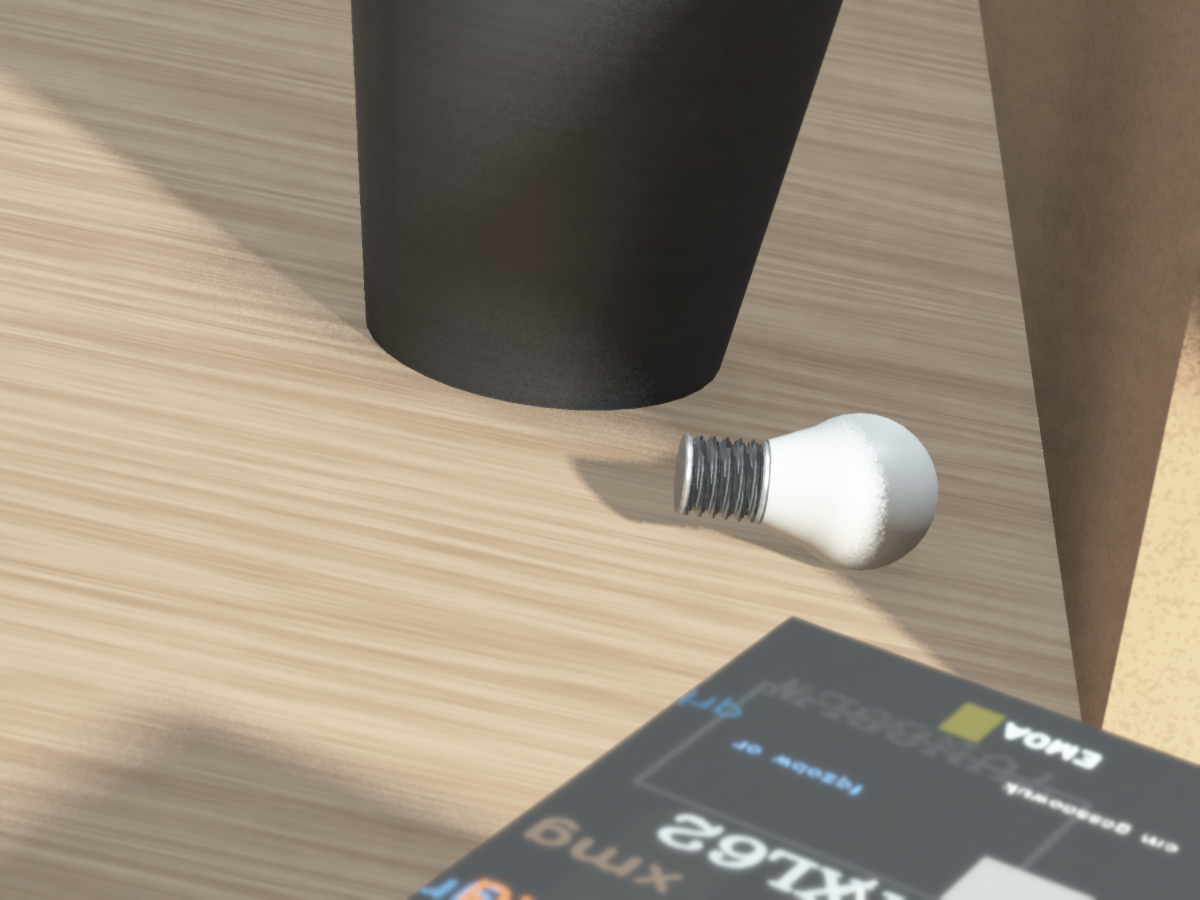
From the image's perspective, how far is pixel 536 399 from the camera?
1.961ft

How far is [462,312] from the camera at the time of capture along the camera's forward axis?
594 mm

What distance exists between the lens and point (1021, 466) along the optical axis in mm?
603

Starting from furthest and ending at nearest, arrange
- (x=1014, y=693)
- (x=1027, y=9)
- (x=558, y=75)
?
1. (x=1027, y=9)
2. (x=558, y=75)
3. (x=1014, y=693)

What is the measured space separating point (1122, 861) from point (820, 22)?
257mm

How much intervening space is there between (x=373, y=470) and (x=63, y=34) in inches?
7.38

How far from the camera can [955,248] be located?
2.251 ft

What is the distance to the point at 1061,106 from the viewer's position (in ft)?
2.12

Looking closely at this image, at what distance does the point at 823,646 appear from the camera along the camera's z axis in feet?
1.25

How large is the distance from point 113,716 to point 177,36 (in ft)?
0.87

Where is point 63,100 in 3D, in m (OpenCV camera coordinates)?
(-0.094, -0.061, 0.694)

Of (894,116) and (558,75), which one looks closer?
(558,75)

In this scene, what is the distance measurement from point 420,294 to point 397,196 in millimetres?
15

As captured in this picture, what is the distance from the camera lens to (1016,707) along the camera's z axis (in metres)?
0.37

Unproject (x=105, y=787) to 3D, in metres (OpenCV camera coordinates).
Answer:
(-0.060, 0.041, 0.476)

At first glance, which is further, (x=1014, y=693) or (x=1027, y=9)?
(x=1027, y=9)

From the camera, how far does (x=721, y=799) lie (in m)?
0.35

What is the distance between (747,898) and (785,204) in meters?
0.37

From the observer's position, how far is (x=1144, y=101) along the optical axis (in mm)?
550

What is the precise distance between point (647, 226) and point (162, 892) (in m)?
0.16

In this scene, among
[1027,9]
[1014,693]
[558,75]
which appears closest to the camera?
[1014,693]

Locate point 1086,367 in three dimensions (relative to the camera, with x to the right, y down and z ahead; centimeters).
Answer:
(7.0, -1.2, 57.1)

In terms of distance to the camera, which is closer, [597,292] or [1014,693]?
[1014,693]
